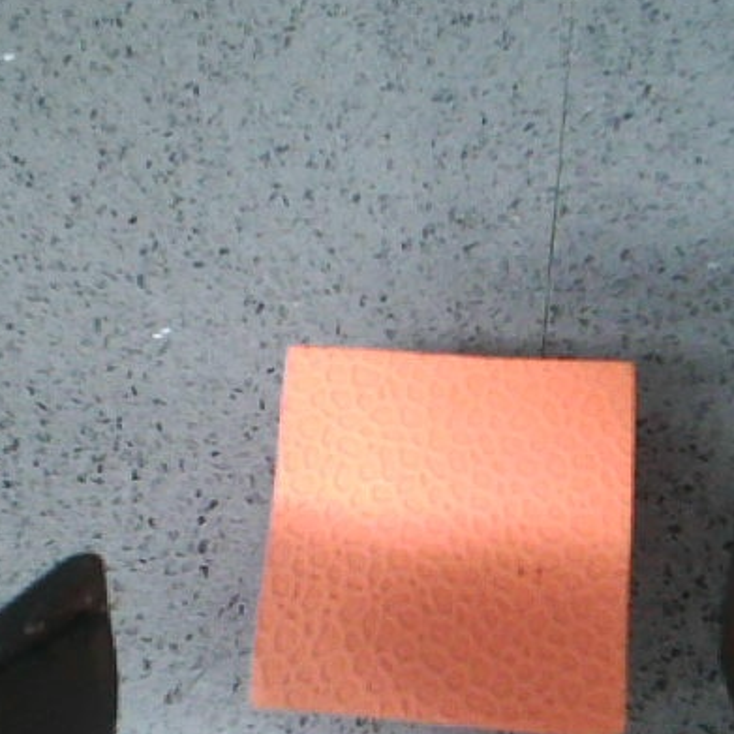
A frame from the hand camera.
Report the distance the matte orange cube near (449,537) lies ahead of the fingertips along the gripper's heading. (Unit: inches)
Answer: Depth-wise, along the approach, the matte orange cube near (449,537) lies in front of the fingers by 1.4 inches.
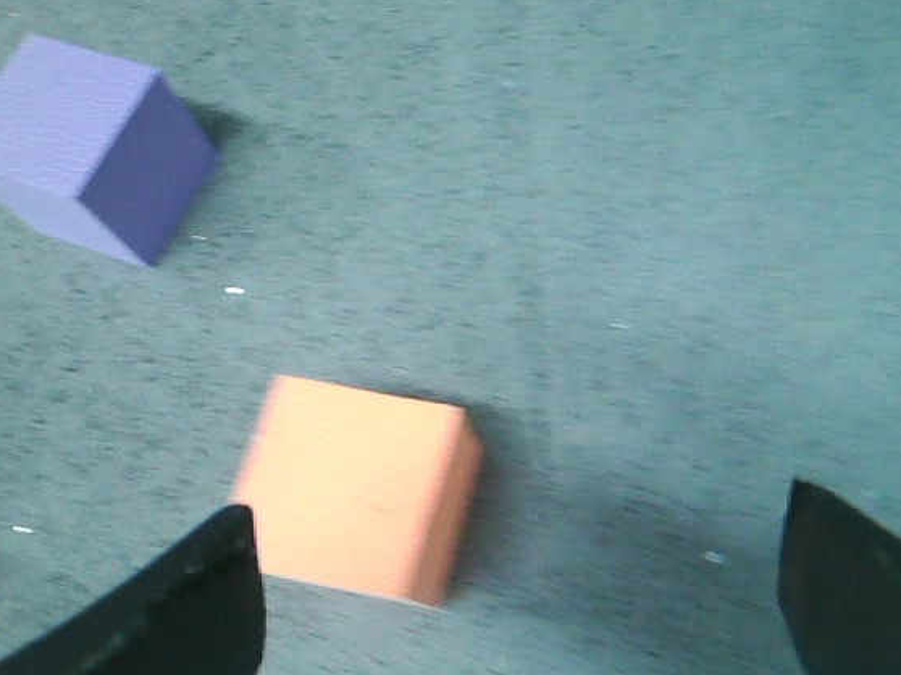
Report the distance the orange cube near (359,485) lies ahead of the fingertips along the gripper's heading. (Unit: inches)
Answer: Depth-wise, along the approach, the orange cube near (359,485) lies in front of the fingers by 4.3 inches.
